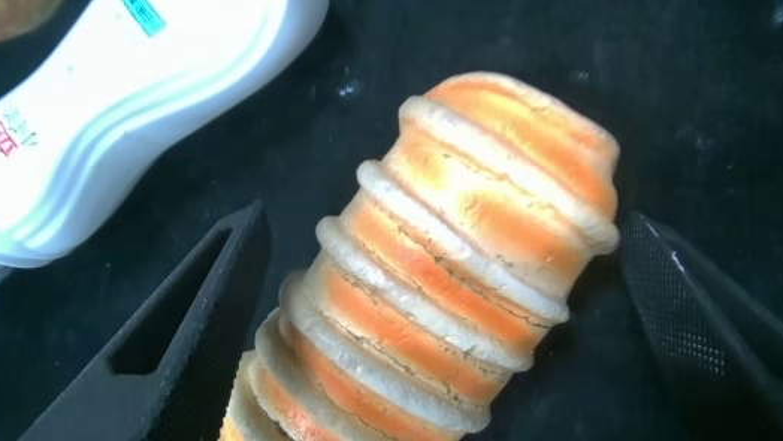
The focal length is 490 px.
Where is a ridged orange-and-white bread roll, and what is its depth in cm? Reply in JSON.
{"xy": [441, 287], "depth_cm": 10.7}
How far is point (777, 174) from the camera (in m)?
0.125
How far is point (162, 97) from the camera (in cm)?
12.1
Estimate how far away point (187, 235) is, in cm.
15.4
